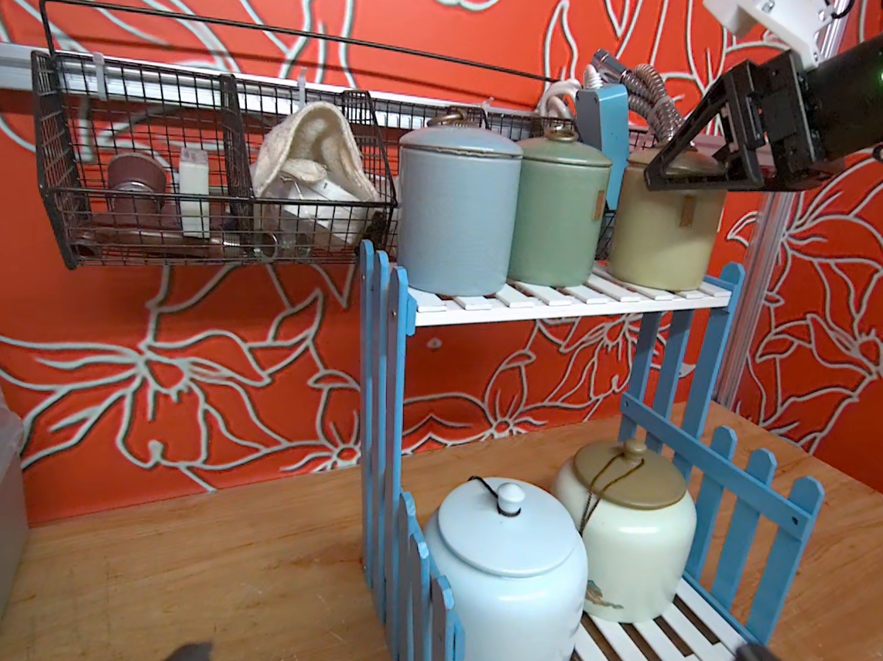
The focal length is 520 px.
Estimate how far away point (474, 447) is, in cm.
70.8
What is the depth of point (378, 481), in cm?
39.0
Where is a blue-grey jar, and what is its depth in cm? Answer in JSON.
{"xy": [458, 163], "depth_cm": 29.9}
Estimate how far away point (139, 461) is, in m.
0.55
